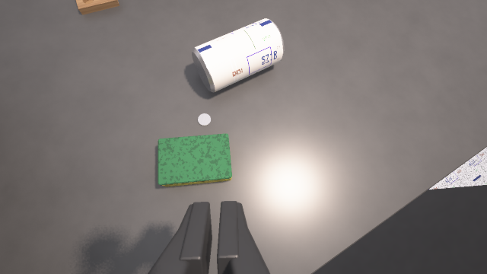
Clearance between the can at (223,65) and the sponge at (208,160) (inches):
2.6 inches
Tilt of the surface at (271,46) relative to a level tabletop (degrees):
42°
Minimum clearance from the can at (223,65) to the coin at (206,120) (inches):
1.3 inches
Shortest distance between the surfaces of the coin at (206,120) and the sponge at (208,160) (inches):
0.9 inches
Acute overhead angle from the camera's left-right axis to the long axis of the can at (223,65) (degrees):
30°
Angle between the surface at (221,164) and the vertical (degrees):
90°
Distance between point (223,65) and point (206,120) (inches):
3.3 inches
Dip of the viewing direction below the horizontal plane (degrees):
72°
